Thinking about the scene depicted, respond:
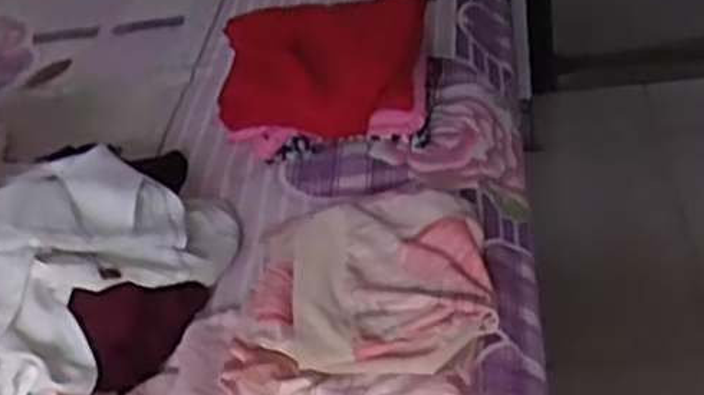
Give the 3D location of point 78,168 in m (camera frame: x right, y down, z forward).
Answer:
(-0.220, -0.021, 0.796)

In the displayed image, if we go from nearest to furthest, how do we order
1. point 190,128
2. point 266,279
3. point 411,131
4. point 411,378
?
1. point 411,378
2. point 266,279
3. point 411,131
4. point 190,128

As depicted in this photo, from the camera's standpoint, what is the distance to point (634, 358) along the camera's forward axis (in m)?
1.477

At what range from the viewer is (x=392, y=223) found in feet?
2.532

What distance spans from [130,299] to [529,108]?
1.206m

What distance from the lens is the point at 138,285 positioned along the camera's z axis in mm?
724

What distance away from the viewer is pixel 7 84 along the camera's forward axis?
1.160 metres

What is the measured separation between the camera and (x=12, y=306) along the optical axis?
68.7 cm

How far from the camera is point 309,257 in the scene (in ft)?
2.469

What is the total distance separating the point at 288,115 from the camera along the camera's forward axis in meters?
0.899

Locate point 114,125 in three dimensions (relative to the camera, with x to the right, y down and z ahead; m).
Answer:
(-0.251, -0.074, 1.049)

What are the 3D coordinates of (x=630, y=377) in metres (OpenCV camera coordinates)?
(0.473, 0.305, 1.479)

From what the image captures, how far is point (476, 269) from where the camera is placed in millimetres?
722

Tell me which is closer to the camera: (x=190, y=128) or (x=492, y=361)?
(x=492, y=361)

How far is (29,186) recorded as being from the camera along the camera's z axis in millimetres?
757

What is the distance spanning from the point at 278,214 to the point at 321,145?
8.5 centimetres

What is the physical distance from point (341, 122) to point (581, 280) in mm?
801

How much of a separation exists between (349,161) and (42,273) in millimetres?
336

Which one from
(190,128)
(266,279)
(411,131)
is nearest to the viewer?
(266,279)

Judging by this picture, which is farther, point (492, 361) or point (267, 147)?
point (267, 147)

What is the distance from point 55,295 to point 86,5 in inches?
26.62

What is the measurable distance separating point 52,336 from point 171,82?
47.4 centimetres

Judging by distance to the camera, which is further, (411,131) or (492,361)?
(411,131)
